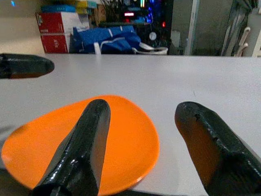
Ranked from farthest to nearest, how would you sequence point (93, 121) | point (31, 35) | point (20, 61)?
point (31, 35) > point (20, 61) > point (93, 121)

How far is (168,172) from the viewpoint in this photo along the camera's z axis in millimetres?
194

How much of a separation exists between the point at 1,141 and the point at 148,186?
23.6cm

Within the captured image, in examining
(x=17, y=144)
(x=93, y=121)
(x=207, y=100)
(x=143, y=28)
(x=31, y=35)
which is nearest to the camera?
(x=93, y=121)

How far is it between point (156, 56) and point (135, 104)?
1.714 ft

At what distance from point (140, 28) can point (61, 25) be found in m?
0.487

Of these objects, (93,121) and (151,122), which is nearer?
(93,121)

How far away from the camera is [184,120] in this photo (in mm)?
93

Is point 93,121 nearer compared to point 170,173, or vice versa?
point 93,121

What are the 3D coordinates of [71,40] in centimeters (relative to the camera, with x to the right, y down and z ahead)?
(-33.9, -32.4, 95.3)

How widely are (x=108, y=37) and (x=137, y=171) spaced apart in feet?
2.550

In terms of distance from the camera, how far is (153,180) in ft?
0.610

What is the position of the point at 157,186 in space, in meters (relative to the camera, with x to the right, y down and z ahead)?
(0.030, 0.099, 0.179)

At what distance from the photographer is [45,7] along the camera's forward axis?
892 mm

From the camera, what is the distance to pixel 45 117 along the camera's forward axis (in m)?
0.303

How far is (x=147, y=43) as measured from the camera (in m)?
1.060

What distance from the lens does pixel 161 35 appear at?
108.0cm

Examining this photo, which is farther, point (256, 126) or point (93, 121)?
point (256, 126)

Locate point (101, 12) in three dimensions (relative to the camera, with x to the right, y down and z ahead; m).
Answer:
(-0.220, -0.630, 1.241)

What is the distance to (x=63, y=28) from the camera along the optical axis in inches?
34.92

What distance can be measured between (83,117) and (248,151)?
68 mm

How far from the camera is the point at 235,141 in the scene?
64mm

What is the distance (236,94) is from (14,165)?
0.448 metres
